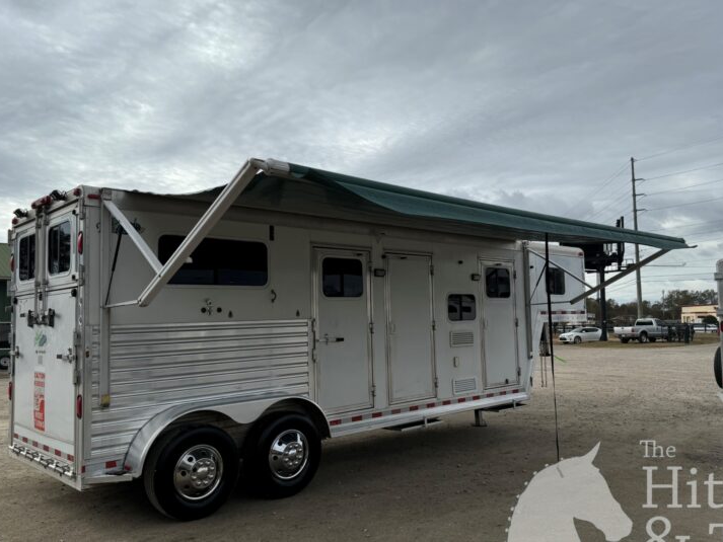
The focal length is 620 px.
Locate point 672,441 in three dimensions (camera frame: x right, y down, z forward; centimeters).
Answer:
(416, 227, 820)

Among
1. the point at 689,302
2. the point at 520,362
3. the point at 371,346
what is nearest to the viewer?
the point at 371,346

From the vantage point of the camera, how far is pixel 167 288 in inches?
214

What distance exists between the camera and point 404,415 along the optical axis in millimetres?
7128

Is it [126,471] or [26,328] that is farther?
[26,328]

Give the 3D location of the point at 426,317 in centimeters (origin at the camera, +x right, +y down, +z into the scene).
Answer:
(79, 57, 759)

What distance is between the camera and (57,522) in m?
5.39

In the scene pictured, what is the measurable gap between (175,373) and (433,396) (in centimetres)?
331

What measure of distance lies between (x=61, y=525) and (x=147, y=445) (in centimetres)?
115

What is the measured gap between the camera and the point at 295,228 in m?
6.40

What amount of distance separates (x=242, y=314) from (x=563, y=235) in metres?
3.82

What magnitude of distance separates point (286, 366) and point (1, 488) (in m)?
3.19

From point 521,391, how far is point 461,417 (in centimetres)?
193

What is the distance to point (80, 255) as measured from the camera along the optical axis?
16.9 ft

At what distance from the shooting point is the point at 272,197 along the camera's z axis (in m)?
5.77

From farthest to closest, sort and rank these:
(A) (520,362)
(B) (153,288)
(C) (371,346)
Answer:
1. (A) (520,362)
2. (C) (371,346)
3. (B) (153,288)

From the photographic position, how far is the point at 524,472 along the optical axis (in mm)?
6698

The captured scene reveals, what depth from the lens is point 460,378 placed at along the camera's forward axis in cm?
790

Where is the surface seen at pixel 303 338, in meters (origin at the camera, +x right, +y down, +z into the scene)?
(-0.58, 0.68, 6.32)

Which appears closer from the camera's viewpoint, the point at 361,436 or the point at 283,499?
the point at 283,499

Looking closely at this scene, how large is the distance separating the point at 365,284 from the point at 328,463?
217cm

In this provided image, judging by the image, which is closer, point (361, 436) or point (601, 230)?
point (601, 230)

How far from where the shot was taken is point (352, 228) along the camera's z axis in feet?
22.6
